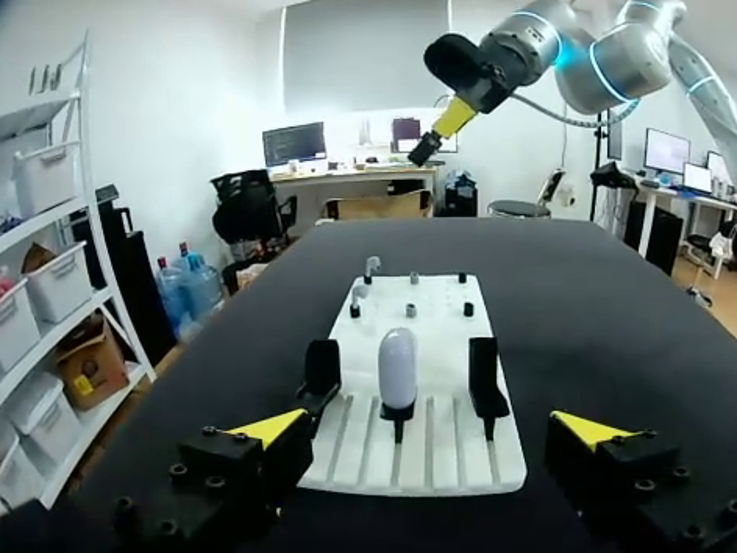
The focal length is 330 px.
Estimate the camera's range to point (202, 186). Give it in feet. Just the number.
7.5
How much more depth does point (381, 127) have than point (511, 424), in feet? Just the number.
8.0
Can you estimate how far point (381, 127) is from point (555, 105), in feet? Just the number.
5.0
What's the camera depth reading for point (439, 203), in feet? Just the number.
8.7
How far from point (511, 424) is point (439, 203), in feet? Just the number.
8.5
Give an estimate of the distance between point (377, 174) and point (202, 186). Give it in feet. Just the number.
4.5
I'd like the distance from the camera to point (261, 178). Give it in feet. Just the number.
6.6
